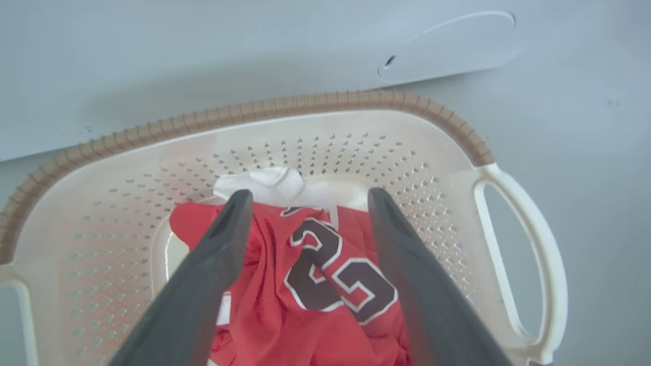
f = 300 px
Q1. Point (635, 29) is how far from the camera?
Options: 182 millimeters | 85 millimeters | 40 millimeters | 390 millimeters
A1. 390 millimeters

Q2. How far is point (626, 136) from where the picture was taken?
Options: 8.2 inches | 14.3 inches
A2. 14.3 inches

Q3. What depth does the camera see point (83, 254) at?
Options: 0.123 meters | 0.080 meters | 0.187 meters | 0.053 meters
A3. 0.187 meters

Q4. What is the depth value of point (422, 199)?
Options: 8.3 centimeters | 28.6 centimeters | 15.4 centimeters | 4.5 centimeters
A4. 28.6 centimeters

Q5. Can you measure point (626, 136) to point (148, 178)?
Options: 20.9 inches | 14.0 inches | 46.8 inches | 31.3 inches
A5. 20.9 inches

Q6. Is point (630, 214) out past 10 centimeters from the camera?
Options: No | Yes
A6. Yes

